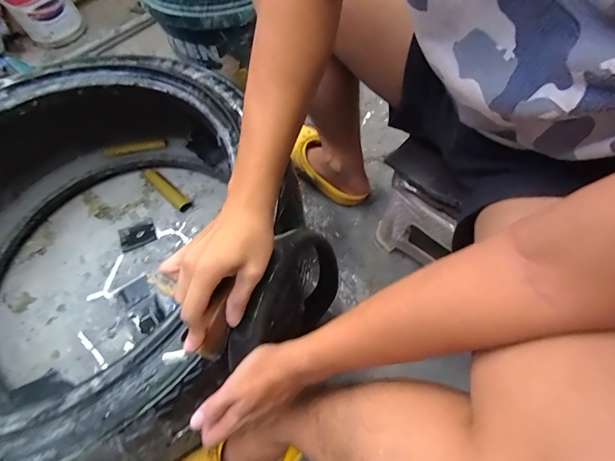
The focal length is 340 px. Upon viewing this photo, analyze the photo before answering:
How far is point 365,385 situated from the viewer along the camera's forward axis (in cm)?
31.5

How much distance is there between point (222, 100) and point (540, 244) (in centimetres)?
49.0

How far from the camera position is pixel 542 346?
7.50 inches

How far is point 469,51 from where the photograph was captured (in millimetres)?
262

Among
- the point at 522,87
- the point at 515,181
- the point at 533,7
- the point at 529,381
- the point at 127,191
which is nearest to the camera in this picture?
the point at 529,381

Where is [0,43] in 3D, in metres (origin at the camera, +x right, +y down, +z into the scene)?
(-0.935, -0.570, 1.061)

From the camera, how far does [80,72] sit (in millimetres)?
601

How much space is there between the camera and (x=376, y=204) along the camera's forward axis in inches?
28.03

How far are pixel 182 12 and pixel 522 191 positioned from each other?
582 millimetres

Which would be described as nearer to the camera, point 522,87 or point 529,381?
point 529,381

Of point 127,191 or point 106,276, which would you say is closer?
point 106,276

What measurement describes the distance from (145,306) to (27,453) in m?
0.331

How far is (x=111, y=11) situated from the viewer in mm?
1172

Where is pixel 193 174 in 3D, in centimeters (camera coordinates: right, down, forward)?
(-26.1, -12.8, 79.3)

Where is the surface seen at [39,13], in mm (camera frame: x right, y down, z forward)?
(-765, -618, 993)

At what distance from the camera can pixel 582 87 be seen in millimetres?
197

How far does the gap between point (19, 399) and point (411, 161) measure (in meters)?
0.705

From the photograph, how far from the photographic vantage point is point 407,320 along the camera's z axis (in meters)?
0.247

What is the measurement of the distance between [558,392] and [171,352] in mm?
316

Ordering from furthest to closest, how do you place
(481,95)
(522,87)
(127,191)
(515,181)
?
(127,191)
(515,181)
(481,95)
(522,87)

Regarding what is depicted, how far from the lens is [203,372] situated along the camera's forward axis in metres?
0.359

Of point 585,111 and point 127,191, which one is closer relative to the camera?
point 585,111

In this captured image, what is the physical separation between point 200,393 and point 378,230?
439mm
